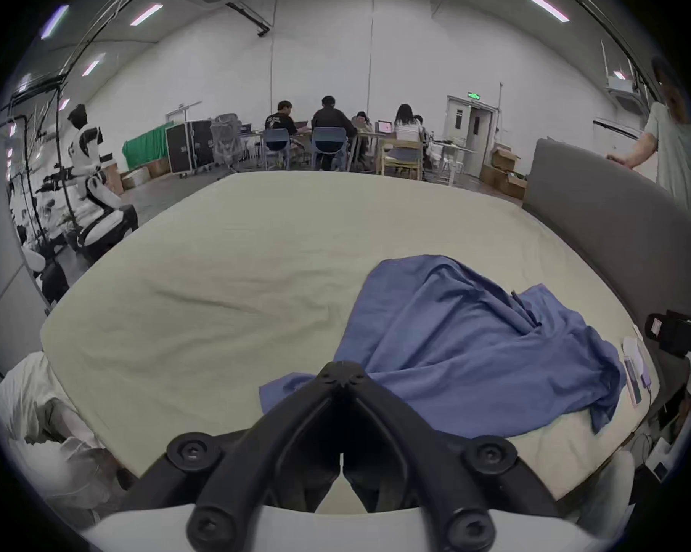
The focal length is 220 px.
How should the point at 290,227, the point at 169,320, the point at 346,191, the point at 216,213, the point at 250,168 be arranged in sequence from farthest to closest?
the point at 250,168, the point at 346,191, the point at 216,213, the point at 290,227, the point at 169,320

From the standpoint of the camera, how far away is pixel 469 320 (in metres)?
0.336

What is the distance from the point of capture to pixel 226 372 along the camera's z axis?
24.7cm

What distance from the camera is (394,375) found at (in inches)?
9.82

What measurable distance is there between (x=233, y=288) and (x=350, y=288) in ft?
0.734

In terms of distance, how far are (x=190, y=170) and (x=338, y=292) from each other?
5281 millimetres

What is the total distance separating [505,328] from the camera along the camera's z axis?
1.049 ft

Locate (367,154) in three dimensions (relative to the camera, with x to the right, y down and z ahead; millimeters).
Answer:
(465, -2550, 4074)

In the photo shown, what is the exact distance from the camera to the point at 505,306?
0.346 m

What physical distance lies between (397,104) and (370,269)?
5.912 m

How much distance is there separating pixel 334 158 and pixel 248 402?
357.5cm

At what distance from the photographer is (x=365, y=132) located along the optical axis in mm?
3029

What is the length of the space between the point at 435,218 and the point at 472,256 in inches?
9.51

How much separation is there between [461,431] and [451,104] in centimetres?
668.8

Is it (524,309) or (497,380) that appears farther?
(524,309)

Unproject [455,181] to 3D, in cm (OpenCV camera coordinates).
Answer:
(254.2, -214.9, 426.4)

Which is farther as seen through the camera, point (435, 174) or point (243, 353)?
point (435, 174)

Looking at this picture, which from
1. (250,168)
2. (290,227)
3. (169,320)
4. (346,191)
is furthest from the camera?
(250,168)

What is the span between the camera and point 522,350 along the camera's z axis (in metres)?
0.267

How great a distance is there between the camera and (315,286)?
1.306 feet

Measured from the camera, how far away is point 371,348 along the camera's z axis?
0.298 m

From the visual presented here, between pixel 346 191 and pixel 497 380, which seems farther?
pixel 346 191

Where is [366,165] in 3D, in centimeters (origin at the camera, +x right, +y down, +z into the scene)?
(43.9, -226.6, 407.7)
